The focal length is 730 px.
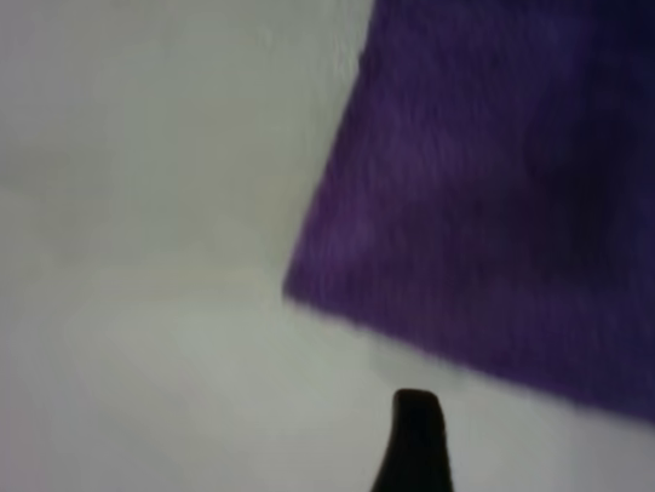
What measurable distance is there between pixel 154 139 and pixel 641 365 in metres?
0.14

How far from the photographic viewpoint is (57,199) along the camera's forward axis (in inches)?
7.78

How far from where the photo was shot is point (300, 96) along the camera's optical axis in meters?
0.18

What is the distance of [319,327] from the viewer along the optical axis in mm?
200

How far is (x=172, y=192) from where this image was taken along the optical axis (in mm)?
194

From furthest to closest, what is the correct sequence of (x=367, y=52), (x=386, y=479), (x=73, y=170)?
(x=73, y=170), (x=367, y=52), (x=386, y=479)

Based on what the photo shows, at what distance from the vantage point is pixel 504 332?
192 millimetres

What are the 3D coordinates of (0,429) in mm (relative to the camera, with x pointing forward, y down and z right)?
(219, 54, -96)

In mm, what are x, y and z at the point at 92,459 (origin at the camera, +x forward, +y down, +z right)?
(218, 63, -69)

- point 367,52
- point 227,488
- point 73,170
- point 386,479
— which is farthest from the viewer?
point 227,488

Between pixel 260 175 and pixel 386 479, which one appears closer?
pixel 386 479

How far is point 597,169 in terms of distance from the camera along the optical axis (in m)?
0.17

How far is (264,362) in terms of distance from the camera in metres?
0.20

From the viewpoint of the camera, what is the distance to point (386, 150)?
0.18m

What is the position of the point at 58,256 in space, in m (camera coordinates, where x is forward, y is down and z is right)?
(0.202, 0.003, -0.073)

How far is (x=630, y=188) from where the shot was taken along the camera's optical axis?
0.17 metres

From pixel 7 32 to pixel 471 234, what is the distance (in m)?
0.13

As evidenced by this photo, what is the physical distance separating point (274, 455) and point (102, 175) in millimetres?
92

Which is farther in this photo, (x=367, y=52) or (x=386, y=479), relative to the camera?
(x=367, y=52)

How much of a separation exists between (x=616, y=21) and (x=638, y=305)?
69 millimetres

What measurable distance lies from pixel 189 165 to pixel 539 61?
90 mm

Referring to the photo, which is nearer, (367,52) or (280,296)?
(367,52)

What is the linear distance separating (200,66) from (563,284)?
10.6 centimetres
